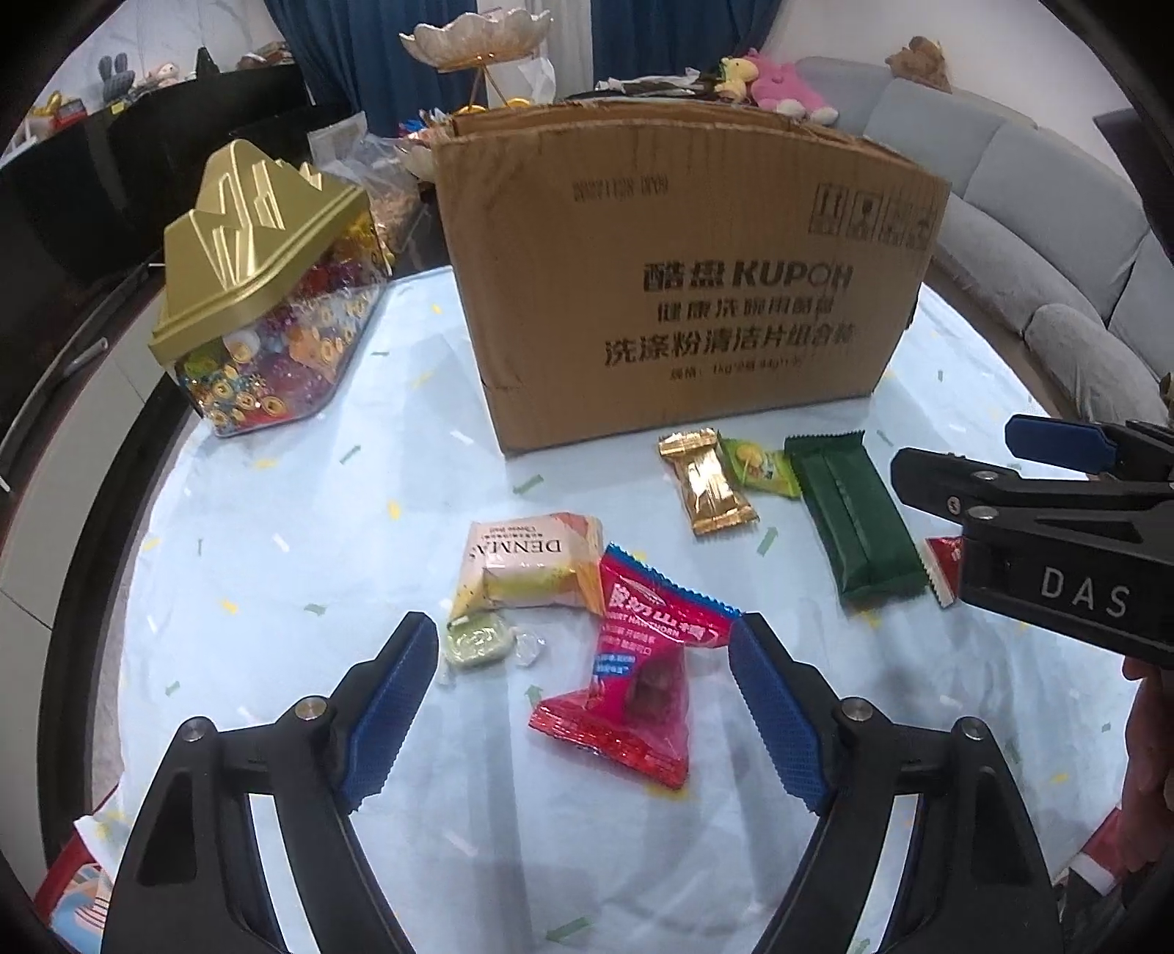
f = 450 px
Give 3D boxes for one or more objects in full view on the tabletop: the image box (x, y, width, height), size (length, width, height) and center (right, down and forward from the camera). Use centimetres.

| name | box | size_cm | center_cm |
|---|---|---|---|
| red snack packet | [529, 545, 210, 243] | [6.3, 5.5, 3.4] | [1.9, 6.6, 13.9] |
| green wrapped candy | [723, 438, 78, 61] | [3.7, 2.6, 1.7] | [8.3, -0.4, 20.1] |

